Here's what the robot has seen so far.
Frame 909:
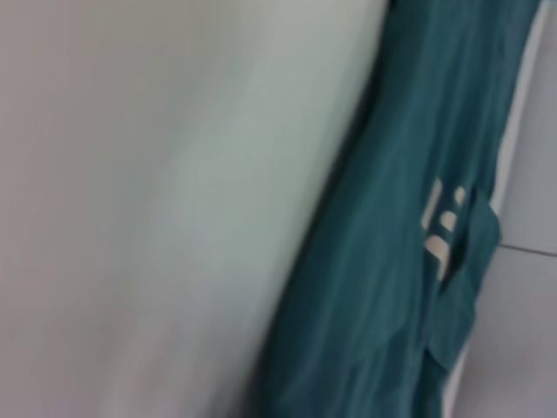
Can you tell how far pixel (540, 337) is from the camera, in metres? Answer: The camera is 0.861 metres from pixel (540, 337).
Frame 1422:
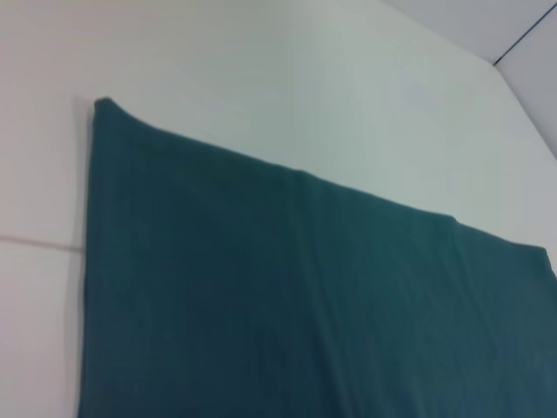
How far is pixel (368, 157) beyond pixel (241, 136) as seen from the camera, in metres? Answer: The gap is 0.100 metres.
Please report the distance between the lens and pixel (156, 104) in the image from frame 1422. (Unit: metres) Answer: That's 0.416 metres.
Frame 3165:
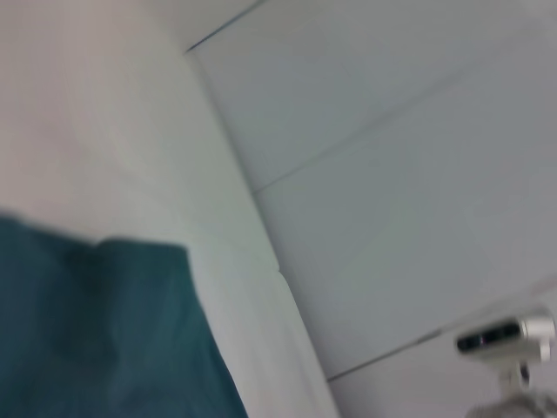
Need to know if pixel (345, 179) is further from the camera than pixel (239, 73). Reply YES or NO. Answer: NO.
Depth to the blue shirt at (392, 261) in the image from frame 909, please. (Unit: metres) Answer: That's 0.261 metres.
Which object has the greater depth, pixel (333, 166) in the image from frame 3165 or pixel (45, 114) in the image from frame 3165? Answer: The more distant is pixel (333, 166) in the image from frame 3165.
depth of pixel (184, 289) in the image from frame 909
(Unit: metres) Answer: It's about 0.125 metres away.
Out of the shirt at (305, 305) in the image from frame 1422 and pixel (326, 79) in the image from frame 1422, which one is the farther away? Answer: Pixel (326, 79) in the image from frame 1422, by depth.
